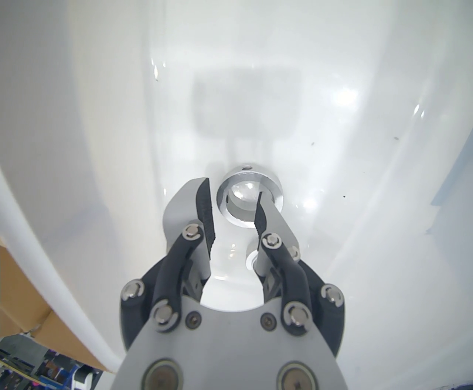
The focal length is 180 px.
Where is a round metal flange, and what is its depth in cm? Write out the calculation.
Location: (238, 191)
Endpoints: (220, 212), (277, 177)
Span in pixels = sqrt((277 - 220)^2 + (212 - 177)^2) = 67 px
True span ≈ 5.1 cm
Distance from the camera = focal length * true span / span in pixels = 180 * 5.1 / 67 = 13.7 cm
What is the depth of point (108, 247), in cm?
18.5
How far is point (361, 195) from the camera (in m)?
0.13
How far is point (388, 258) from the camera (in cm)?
15.9
